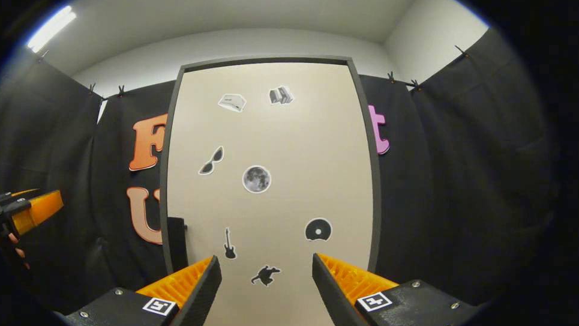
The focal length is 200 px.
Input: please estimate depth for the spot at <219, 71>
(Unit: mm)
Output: 348 millimeters.
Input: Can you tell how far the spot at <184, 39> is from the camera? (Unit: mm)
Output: 1336 millimeters.
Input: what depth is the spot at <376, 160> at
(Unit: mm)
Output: 327 millimeters.
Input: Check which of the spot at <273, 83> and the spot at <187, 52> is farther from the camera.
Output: The spot at <187, 52>.
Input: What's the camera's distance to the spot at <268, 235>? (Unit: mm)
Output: 291 millimeters.
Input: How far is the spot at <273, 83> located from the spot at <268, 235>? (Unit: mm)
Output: 316 millimeters.
